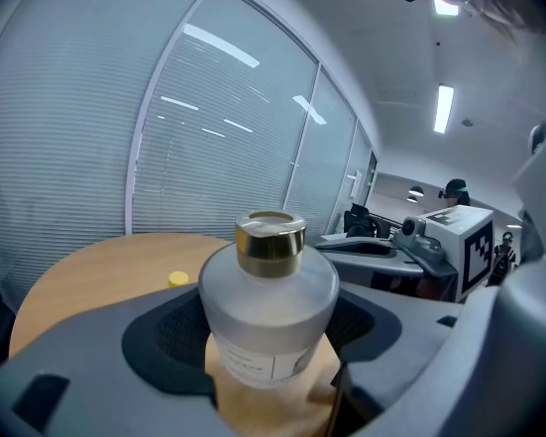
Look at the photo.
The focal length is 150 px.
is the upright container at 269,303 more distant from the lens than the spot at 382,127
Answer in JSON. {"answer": false}
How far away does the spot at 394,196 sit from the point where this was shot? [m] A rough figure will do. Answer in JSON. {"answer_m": 3.3}
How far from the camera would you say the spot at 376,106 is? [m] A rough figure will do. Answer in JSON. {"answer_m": 2.1}
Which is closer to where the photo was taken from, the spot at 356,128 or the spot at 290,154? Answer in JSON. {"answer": "spot at 290,154"}
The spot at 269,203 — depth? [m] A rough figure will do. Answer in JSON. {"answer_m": 1.2}
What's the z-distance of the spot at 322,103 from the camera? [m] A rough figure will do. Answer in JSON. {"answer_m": 1.2}
